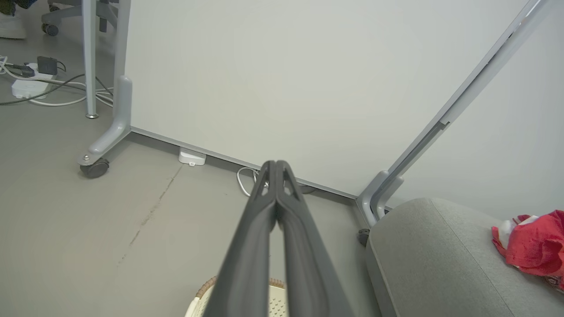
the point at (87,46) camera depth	26.0 in
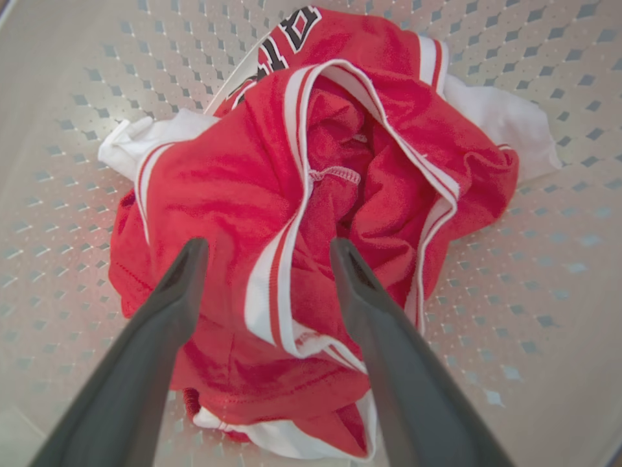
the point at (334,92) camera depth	6.7 in
